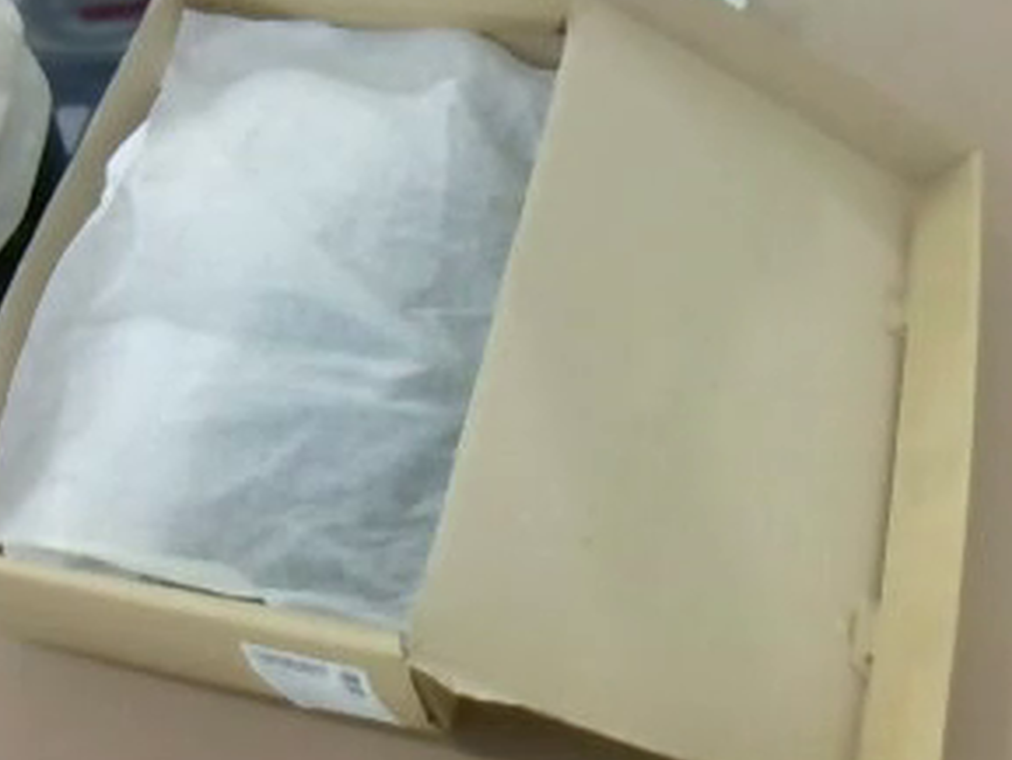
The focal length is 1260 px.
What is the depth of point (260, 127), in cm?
55.3
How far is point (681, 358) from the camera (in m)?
0.525
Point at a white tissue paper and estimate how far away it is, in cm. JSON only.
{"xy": [250, 362], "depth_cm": 53.1}
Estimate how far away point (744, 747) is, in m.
0.498
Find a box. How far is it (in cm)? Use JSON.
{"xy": [702, 537], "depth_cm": 51.3}
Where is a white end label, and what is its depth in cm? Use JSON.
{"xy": [288, 674], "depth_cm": 49.5}
